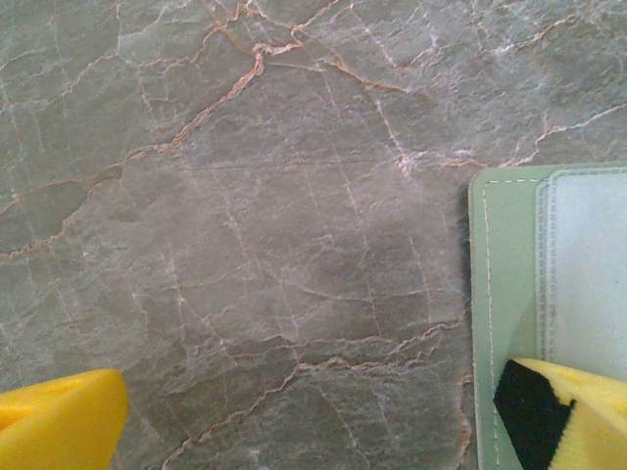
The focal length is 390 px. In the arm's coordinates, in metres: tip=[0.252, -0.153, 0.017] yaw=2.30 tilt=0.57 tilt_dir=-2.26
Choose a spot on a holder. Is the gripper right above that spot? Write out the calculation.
Holder: pixel (500, 295)
Spot straight below the gripper: (317, 369)
Error right in the picture ~ 0.047 m
Error up in the picture ~ 0.020 m
Picture right, in the arm's axes = (cos(yaw), sin(yaw)) = (cos(2.30), sin(2.30)) = (-0.666, 0.746)
Picture up, in the arm's axes = (-sin(yaw), cos(yaw)) = (-0.746, -0.666)
Move = error right * picture right + error up * picture up = 0.047 * (-0.666, 0.746) + 0.020 * (-0.746, -0.666) = (-0.046, 0.022) m
Target = tip + move = (0.252, -0.153) + (-0.046, 0.022) = (0.206, -0.131) m
Distance to move = sqrt((-0.046)**2 + 0.022**2) = 0.051 m
Lined up (within 0.02 m)? 0.051 >= 0.02, so no
